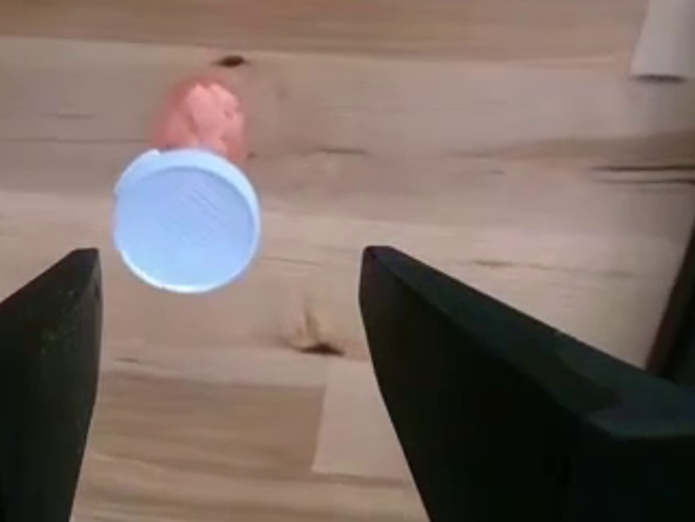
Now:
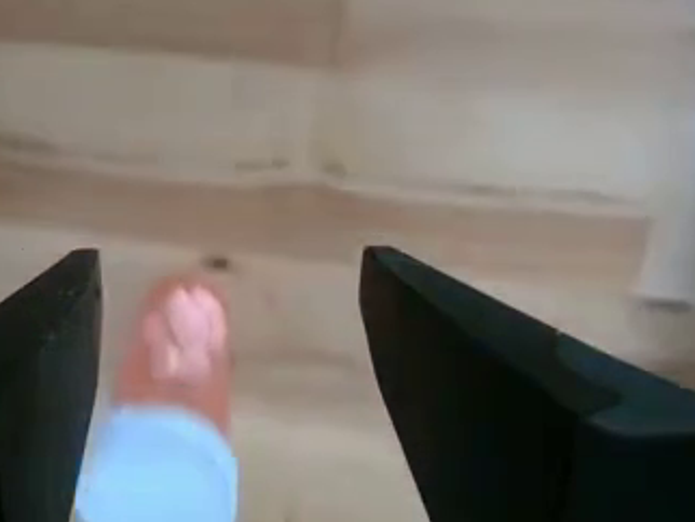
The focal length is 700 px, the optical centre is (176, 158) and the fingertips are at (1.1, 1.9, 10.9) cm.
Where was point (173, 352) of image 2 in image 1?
[192, 139]
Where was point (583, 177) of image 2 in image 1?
out of view
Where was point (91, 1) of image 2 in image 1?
out of view
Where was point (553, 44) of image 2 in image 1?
out of view
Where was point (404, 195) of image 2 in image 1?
out of view
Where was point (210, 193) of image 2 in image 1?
out of view
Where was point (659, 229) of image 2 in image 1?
[656, 4]
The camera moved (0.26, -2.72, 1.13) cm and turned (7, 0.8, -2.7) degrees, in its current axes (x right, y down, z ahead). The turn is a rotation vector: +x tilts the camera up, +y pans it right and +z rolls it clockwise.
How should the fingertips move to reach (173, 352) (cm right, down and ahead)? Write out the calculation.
Match in image 1: (192, 139)
Lens distortion: small
Corrected for the turn = (192, 139) rotated by (-7, -0.8, 2.7) degrees = (181, 225)
Disparity in y = 225 − 352 = -127 px
Pixels from centre = 225 − 158 = 67 px
Depth = (focal length × move down − pixels from centre × move ahead) / disparity = (700 × (-2.72) − 67 × 1.13) / (-127) = (-1904 − 75.71) / (-127) = -1979.71 / (-127) = 15.6 cm
Right of the camera = (x − centre x) × depth / focal length = (173 − 176) × 15.6 / 700 = -0.1 cm
Down from the camera = (y − centre y) × depth / focal length = (352 − 158) × 15.6 / 700 = 4.3 cm
Offset = (right, down, depth) − fingertips = (-0.1, 4.3, 15.6) − (1.1, 1.9, 10.9) = (-1.2, 2.4, 4.7) cm
Between the fingers? no
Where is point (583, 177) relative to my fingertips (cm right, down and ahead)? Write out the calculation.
Match in image 1: out of view, so can't triangulate
Depth ≈ 15.6 cm
Right of the camera = (x − centre x) × depth / focal length = (583 − 176) × 15.6 / 700 = 9.1 cm
Down from the camera = (y − centre y) × depth / focal length = (177 − 158) × 15.6 / 700 = 0.4 cm
Offset = (right, down, depth) − fingertips = (9.1, 0.4, 15.6) − (1.1, 1.9, 10.9) = (8.0, -1.5, 4.7) cm
Between the fingers? no
